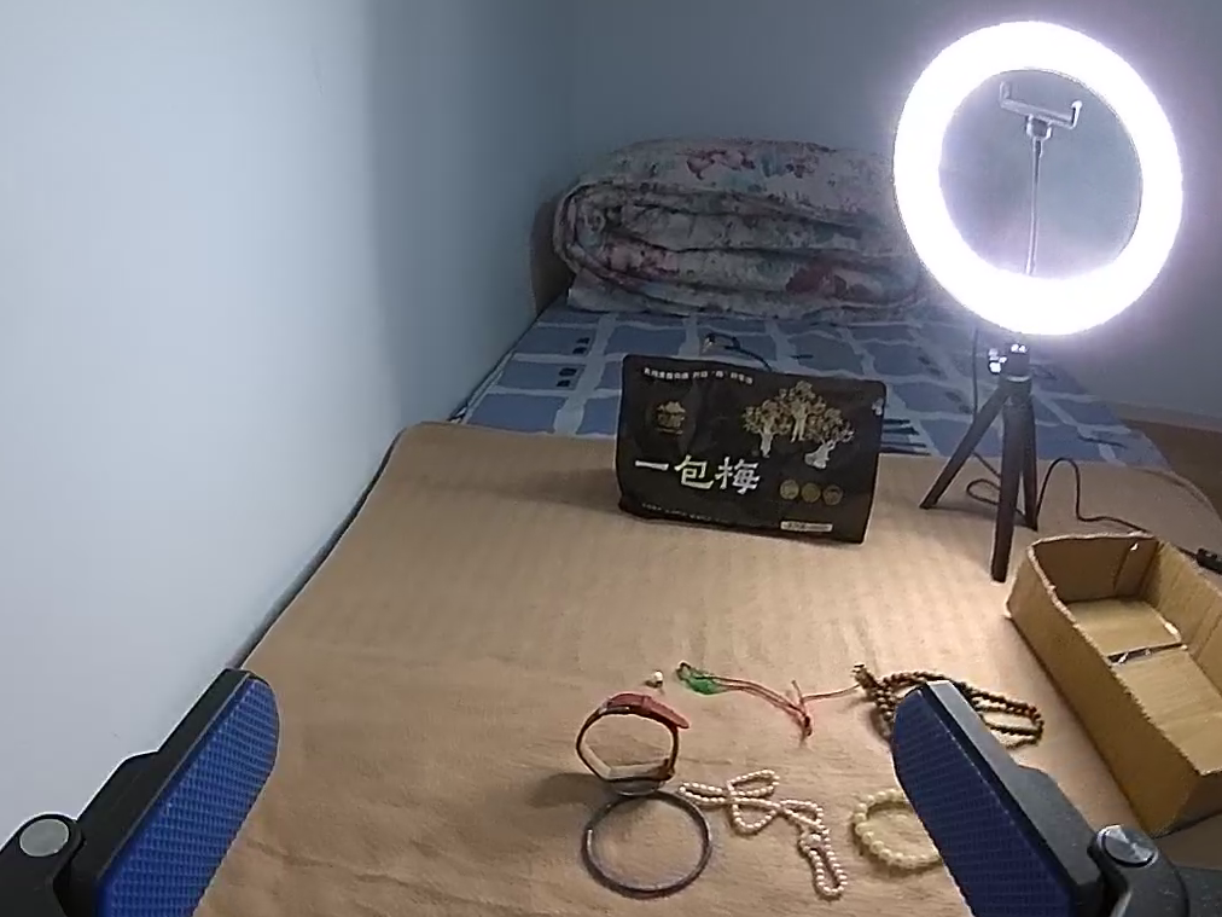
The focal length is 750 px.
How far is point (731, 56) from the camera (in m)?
1.54
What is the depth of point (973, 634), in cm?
51.4
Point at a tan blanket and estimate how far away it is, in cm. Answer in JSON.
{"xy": [453, 626], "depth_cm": 54.1}
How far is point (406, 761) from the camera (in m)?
0.42
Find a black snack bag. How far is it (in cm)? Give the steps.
Location: (751, 464)
Edge pixels: (615, 430), (876, 464)
Apparent size = √((876 − 615)² + (464 − 430)²) = 263 px
Actual size ≈ 23.6 cm
Depth = focal length × actual size / apparent size = 750 × 23.6 / 263 = 67.3 cm
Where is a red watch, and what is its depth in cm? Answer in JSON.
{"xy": [630, 738], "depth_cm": 44.3}
